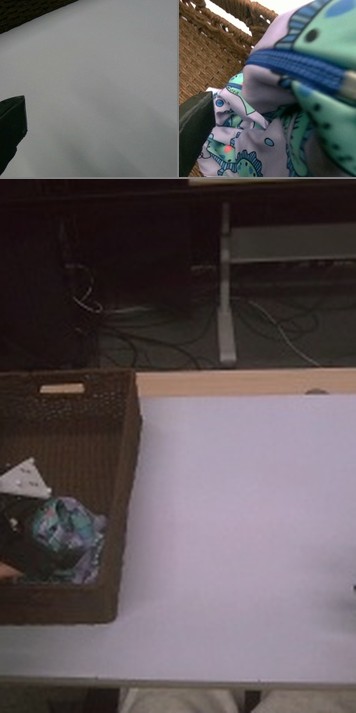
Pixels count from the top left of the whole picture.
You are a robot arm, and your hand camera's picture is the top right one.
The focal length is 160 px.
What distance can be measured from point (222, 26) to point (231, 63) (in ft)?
0.195

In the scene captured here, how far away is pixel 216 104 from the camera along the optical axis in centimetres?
16.9

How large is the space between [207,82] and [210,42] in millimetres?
67

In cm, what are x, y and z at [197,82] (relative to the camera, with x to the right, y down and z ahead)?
(-10.2, -0.9, 23.3)

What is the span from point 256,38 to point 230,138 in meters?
0.103

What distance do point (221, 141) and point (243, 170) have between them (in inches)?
1.70

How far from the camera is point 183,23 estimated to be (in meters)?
0.264

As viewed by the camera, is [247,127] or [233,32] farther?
[233,32]

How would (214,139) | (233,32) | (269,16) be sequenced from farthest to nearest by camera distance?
(233,32)
(214,139)
(269,16)

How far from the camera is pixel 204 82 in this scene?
0.764 ft

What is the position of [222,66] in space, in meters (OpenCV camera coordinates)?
(-0.067, -0.034, 0.240)

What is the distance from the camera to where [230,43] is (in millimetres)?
217

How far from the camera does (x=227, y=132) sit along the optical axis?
0.159 metres

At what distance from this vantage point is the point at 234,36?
0.191 meters

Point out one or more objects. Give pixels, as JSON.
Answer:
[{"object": "pouch", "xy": [341, 110]}, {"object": "blue zipper", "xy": [297, 66]}]

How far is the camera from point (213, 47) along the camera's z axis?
24.9cm

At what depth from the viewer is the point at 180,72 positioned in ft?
0.777

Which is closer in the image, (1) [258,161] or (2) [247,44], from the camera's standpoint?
(1) [258,161]
